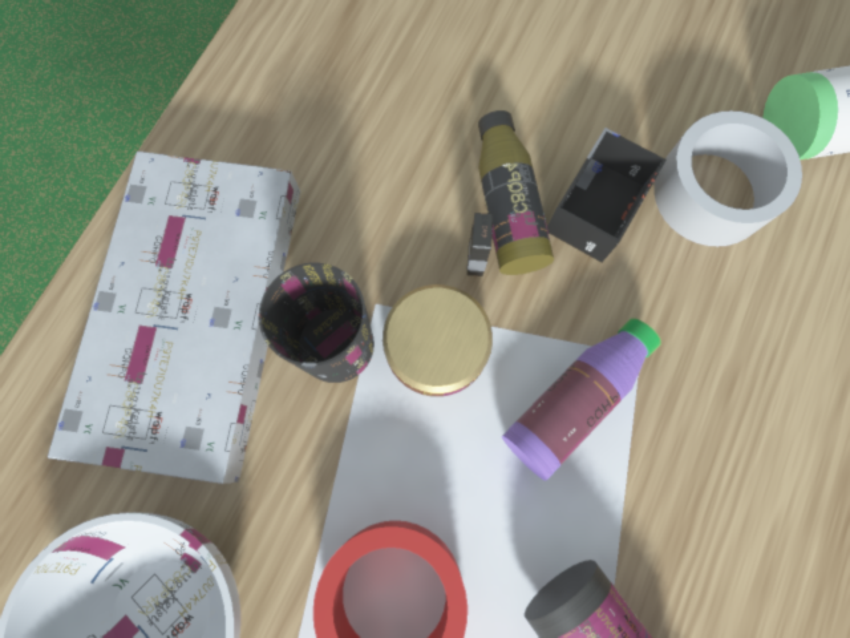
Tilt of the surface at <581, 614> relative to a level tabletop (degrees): 1°
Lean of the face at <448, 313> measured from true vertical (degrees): 90°
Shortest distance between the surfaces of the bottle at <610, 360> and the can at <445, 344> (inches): 1.7 inches
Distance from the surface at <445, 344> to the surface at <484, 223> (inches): 3.7 inches
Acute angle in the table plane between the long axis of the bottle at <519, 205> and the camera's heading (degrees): 9°
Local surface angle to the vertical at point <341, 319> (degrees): 90°
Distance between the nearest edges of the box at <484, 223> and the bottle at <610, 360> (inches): 4.0 inches
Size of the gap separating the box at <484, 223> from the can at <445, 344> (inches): 0.9 inches
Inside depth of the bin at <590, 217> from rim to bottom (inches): 1.7 inches
